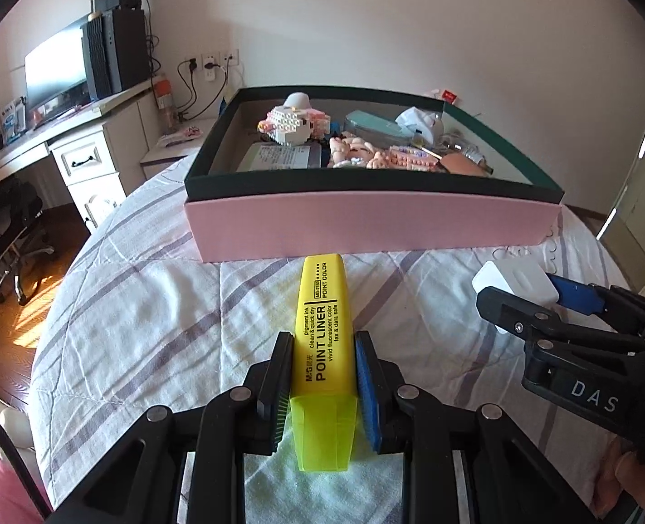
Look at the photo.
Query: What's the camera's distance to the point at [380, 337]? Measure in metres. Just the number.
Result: 0.132
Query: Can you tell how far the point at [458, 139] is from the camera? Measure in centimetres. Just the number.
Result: 27.3
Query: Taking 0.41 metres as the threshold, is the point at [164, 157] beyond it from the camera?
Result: yes
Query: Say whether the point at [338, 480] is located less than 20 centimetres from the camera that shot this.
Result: yes
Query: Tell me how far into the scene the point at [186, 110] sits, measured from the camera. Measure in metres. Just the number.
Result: 1.039
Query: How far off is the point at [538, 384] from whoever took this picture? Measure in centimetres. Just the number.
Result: 7.4
